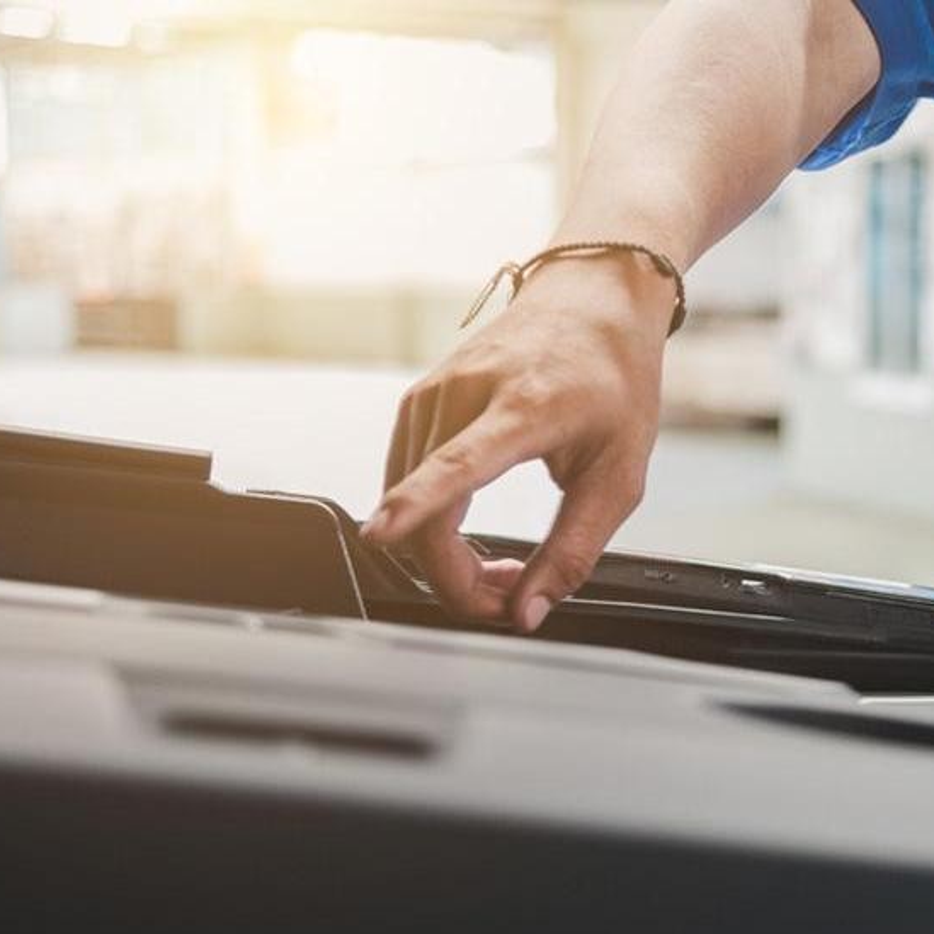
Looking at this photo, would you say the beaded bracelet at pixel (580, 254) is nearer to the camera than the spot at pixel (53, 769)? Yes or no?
no
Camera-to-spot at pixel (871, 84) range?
1442 mm
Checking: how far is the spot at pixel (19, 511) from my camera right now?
1069 mm
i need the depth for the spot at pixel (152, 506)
1085 mm
